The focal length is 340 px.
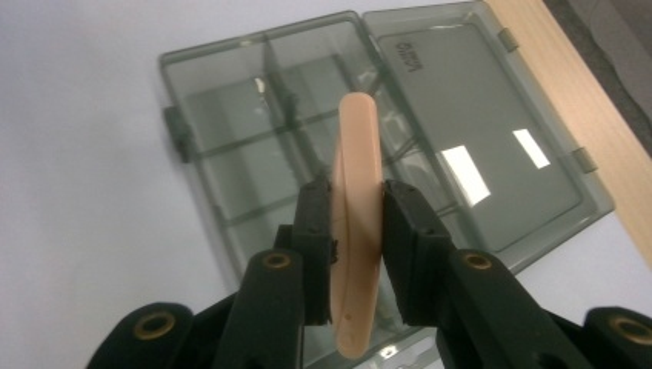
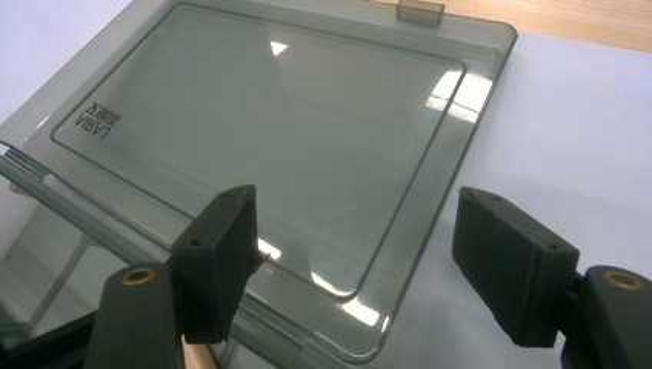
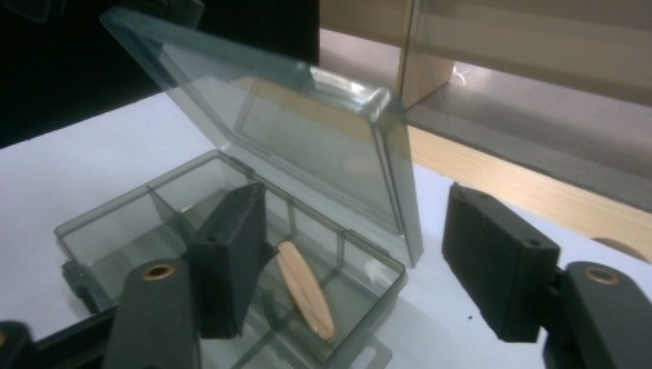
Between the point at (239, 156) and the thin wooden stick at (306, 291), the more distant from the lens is the point at (239, 156).
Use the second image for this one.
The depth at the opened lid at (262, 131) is 6 inches.
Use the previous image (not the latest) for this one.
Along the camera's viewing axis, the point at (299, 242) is 5 inches out.
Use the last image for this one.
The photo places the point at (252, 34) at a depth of 42 inches.
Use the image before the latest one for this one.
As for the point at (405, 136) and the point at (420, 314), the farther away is the point at (405, 136).
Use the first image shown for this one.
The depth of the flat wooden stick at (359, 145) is 4 inches.
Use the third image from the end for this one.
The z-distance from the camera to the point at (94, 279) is 8 inches.
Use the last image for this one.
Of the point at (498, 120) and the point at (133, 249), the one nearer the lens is the point at (133, 249).
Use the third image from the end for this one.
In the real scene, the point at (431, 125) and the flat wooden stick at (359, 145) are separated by 7 inches, point to point.
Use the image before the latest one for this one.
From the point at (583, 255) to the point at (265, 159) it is 5 inches.
